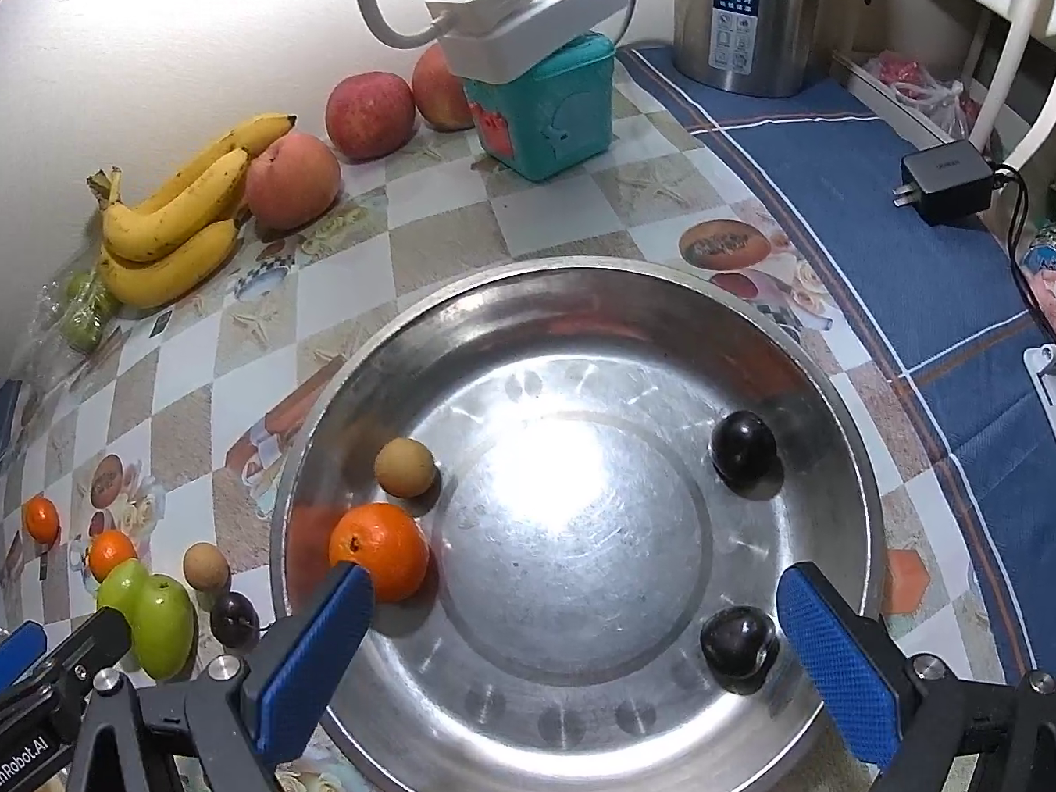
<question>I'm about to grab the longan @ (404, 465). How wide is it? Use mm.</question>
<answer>27</answer>
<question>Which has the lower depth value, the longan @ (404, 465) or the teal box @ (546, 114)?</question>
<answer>longan</answer>
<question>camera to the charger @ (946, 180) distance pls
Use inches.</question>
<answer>8.5</answer>
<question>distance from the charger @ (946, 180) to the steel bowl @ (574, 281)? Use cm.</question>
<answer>27.0</answer>
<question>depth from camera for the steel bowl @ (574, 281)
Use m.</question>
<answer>0.204</answer>
